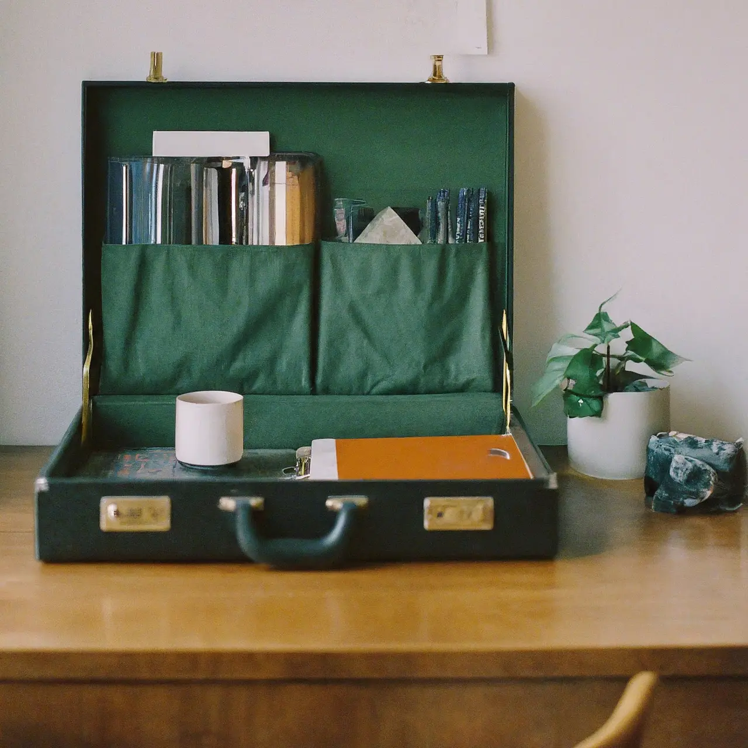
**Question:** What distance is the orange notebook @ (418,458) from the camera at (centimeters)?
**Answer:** 127.6

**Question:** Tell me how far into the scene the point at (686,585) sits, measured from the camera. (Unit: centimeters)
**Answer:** 113.0

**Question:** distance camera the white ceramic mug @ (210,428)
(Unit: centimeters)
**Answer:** 127.5

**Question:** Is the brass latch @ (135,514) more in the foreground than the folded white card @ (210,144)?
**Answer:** Yep

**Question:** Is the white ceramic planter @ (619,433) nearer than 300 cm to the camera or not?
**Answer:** Yep

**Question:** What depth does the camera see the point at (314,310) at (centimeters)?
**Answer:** 145.5

